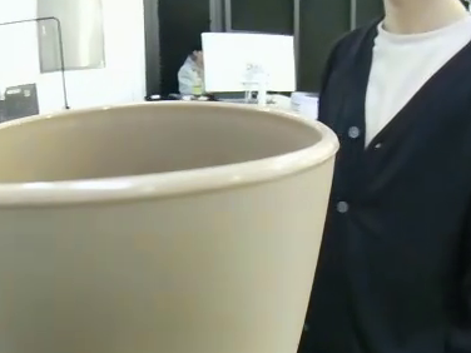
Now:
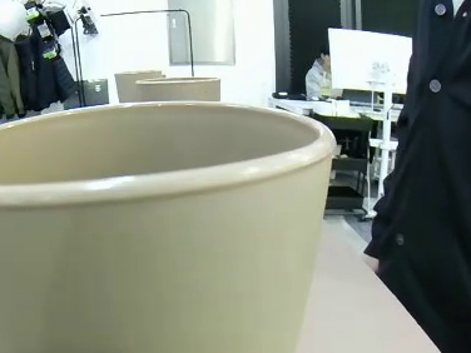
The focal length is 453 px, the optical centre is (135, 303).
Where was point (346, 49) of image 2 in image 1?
[219, 52]
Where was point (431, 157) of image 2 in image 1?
[335, 266]
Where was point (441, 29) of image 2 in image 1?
[353, 158]
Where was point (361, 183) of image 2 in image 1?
hidden
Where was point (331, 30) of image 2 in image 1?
[204, 34]
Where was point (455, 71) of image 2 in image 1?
[362, 201]
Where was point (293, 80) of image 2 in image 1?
[163, 79]
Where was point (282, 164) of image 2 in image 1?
on the gripper
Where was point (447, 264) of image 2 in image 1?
[347, 351]
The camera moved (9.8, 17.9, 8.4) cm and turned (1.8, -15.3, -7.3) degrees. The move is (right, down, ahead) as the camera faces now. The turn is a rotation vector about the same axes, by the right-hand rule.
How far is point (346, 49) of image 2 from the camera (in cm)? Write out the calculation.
Match in image 1: (219, 52)
Lens distortion: too large to triangulate
Depth: about 238.6 cm
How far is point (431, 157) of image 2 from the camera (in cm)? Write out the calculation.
Match in image 1: (335, 266)
Lens distortion: too large to triangulate
Depth: about 42.2 cm
